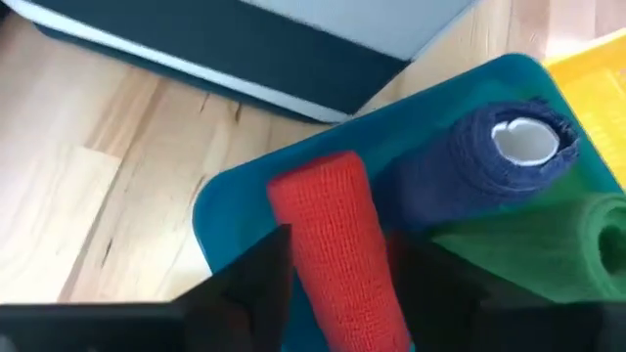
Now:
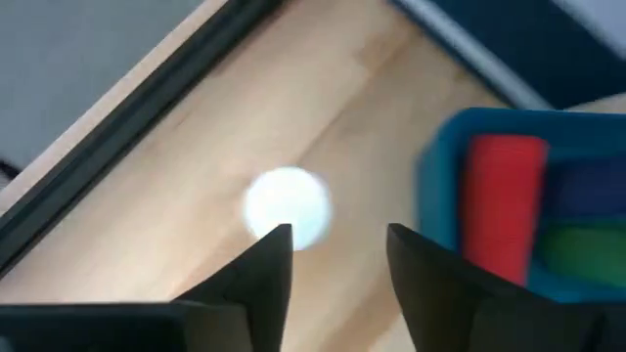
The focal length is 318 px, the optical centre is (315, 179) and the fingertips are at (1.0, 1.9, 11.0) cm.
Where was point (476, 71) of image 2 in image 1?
[256, 98]
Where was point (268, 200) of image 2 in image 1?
out of view
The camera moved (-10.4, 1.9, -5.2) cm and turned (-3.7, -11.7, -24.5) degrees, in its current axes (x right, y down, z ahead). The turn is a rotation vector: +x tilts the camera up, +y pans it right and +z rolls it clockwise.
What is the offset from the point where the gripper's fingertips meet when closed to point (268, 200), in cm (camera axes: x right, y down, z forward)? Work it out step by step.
Same point in image 1: out of view, so can't triangulate
Depth ≈ 16.9 cm
Right of the camera = (x − centre x) × depth / focal length = (268 − 315) × 16.9 / 318 = -2.5 cm
Down from the camera = (y − centre y) × depth / focal length = (200 − 179) × 16.9 / 318 = 1.1 cm
From the fingertips = (right, down, depth) − fingertips = (-2.5, 1.1, 16.9) − (1.0, 1.9, 11.0) = (-3.5, -0.8, 5.9) cm
Would closing now pinch that exact spot? no
